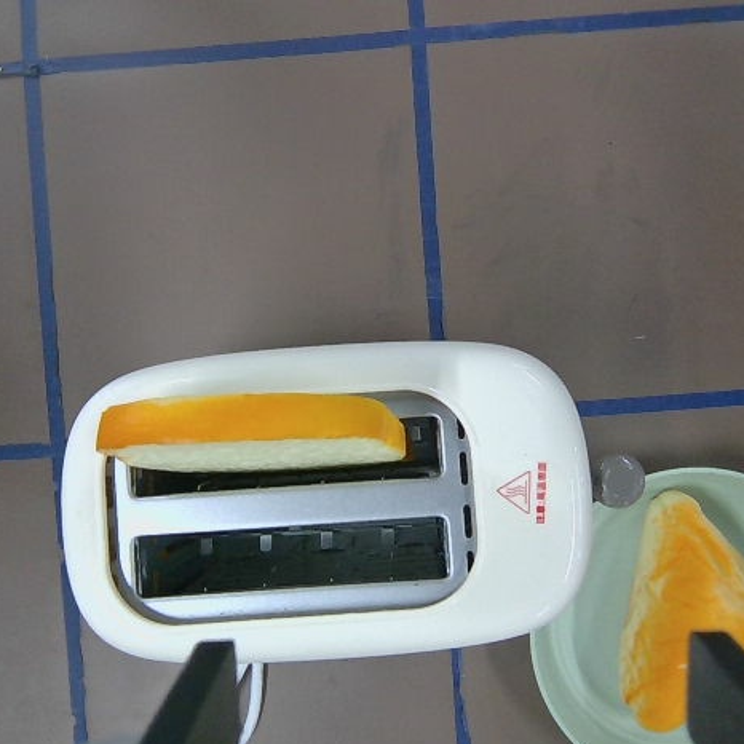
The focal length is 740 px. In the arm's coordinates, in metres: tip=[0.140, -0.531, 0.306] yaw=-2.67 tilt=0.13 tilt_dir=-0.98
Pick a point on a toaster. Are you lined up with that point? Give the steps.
Toaster: pixel (447, 546)
Where the gripper would land: (438, 534)
Offset right in the image ≈ 0.004 m
Offset up in the image ≈ -0.004 m
Image right, in the arm's axes = (cos(yaw), sin(yaw)) = (cos(-2.67), sin(-2.67)) = (-0.891, -0.454)
Image up, in the arm's axes = (-sin(yaw), cos(yaw)) = (0.454, -0.891)
Move = offset right * image right + offset up * image up = 0.004 * (-0.891, -0.454) + (-0.004) * (0.454, -0.891) = (-0.005, 0.002) m
Target = tip + move = (0.140, -0.531) + (-0.005, 0.002) = (0.135, -0.529) m
Distance to move = sqrt((-0.005)^2 + 0.002^2) = 0.005 m
Lined up (within 0.02 m)? 0.005 < 0.02, so yes
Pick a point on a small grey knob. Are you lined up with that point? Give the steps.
Small grey knob: pixel (620, 471)
Where the gripper would land: (438, 534)
Offset right in the image ≈ 0.081 m
Offset up in the image ≈ 0.024 m
Image right, in the arm's axes = (cos(yaw), sin(yaw)) = (cos(-2.67), sin(-2.67)) = (-0.891, -0.454)
Image up, in the arm's axes = (-sin(yaw), cos(yaw)) = (0.454, -0.891)
Move = offset right * image right + offset up * image up = 0.081 * (-0.891, -0.454) + 0.024 * (0.454, -0.891) = (-0.061, -0.058) m
Target = tip + move = (0.140, -0.531) + (-0.061, -0.058) = (0.079, -0.589) m
Distance to move = sqrt((-0.061)^2 + (-0.058)^2) = 0.084 m
Lined up (within 0.02 m)? 0.084 >= 0.02, so no
